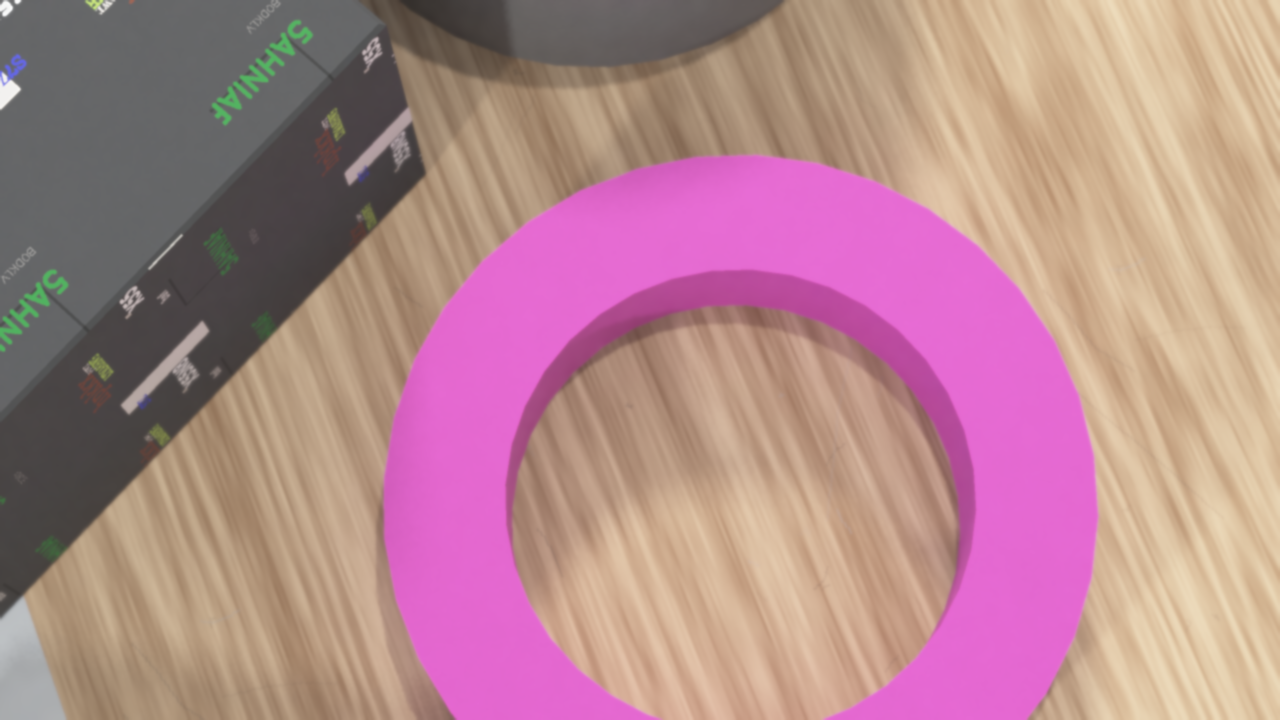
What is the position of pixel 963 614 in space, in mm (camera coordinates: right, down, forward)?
(52, 41, 442)

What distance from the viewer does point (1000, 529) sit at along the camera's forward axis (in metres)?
0.445

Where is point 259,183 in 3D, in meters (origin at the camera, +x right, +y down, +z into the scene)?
(-0.057, -0.026, 0.414)

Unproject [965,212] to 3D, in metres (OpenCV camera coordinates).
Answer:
(0.057, -0.026, 0.482)

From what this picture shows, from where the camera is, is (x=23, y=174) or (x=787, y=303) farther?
(x=787, y=303)

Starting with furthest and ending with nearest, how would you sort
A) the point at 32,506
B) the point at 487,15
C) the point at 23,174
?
the point at 487,15
the point at 32,506
the point at 23,174

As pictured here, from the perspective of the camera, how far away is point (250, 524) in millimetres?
470

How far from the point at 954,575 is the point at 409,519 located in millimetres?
93

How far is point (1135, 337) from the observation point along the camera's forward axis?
1.564ft

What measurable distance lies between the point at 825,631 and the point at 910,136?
0.290 feet

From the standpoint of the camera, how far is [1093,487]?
44.7 centimetres

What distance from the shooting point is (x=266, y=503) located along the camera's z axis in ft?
1.544

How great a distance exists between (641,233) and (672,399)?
0.110ft

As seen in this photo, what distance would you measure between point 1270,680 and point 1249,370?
2.09 inches

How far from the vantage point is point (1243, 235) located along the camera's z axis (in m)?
0.481

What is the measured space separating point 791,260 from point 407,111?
0.221ft

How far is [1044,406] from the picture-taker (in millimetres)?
450

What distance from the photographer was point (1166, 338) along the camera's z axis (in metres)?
0.477

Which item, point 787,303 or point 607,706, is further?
point 787,303

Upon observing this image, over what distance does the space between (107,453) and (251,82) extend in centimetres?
7.5

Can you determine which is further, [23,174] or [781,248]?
[781,248]

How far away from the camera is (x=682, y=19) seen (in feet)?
1.547

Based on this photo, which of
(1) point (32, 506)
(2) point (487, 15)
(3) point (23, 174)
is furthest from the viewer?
(2) point (487, 15)
